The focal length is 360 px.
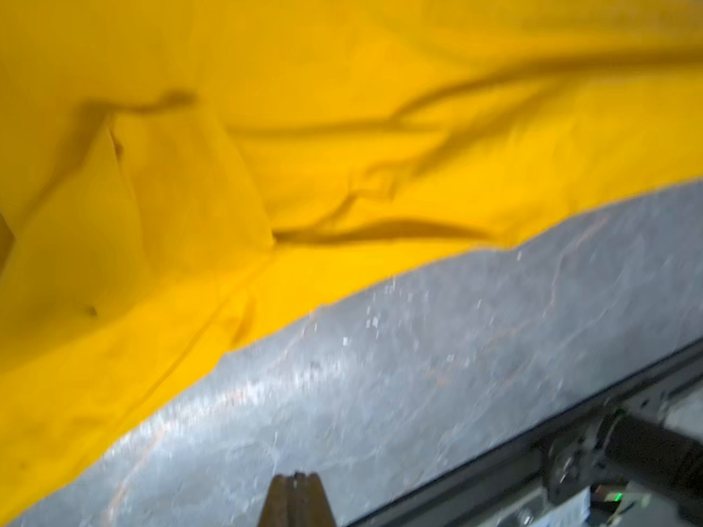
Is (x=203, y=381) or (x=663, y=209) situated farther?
(x=663, y=209)

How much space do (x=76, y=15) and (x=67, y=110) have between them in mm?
43

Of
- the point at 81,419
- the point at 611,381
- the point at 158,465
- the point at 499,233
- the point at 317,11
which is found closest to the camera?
the point at 81,419

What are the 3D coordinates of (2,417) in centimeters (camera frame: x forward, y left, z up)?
(14.0, 16.1, -6.7)

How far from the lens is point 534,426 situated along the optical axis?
0.37 meters

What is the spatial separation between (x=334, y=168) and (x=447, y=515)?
29.4 centimetres

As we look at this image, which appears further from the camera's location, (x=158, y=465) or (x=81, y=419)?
(x=158, y=465)

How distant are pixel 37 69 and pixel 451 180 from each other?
256 millimetres

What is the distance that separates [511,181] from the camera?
31.3 centimetres

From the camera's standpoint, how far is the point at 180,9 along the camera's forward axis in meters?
0.19

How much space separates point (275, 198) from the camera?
0.22 meters

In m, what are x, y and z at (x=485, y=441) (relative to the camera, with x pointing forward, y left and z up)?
(0.340, -0.116, -0.150)

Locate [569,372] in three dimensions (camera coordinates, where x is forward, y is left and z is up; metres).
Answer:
(0.395, -0.212, -0.103)

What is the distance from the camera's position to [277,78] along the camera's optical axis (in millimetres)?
217

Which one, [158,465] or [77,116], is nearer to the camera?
[77,116]

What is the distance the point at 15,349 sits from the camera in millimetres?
137

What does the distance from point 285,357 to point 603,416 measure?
353 mm

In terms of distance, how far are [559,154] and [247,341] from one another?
0.964 ft

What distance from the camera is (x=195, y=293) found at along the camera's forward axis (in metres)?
0.18

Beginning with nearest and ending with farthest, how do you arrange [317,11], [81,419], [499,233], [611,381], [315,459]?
1. [81,419]
2. [317,11]
3. [315,459]
4. [499,233]
5. [611,381]

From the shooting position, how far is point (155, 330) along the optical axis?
0.17m

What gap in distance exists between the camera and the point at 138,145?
17.6 cm

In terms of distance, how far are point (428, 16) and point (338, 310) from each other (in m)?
0.20
